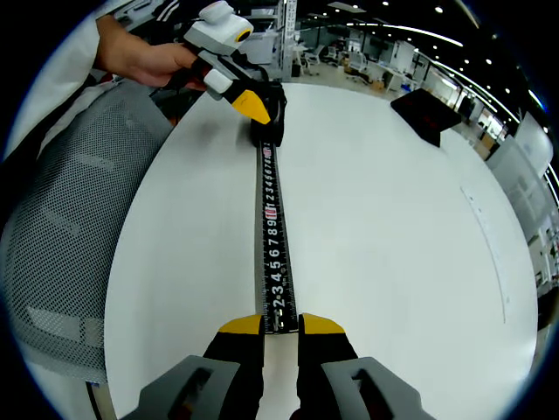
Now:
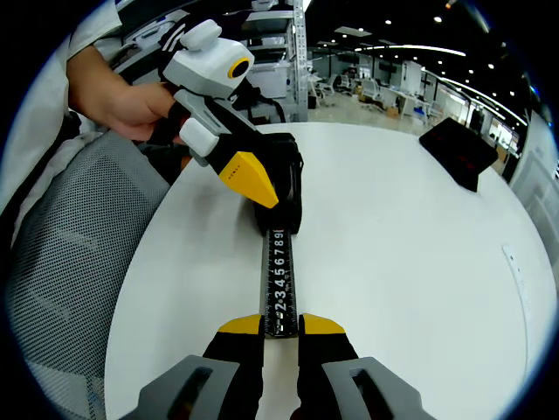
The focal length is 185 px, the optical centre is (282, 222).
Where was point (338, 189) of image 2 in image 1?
[313, 126]
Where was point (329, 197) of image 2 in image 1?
[306, 130]
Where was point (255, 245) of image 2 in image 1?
[251, 155]
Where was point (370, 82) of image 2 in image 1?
[358, 56]
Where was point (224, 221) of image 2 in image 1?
[225, 143]
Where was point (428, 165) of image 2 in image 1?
[394, 121]
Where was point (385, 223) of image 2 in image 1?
[349, 148]
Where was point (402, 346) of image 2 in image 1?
[366, 222]
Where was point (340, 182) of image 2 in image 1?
[315, 122]
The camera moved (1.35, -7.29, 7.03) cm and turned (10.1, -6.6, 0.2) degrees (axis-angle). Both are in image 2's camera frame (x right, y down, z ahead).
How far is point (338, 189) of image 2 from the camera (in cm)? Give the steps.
Same point in image 1: (313, 126)
Lens distortion: too large to triangulate
Depth by eye ≈ 24.6 cm
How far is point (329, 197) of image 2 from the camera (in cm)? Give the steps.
Same point in image 1: (306, 130)
Lens distortion: too large to triangulate
Depth by eye ≈ 23.6 cm
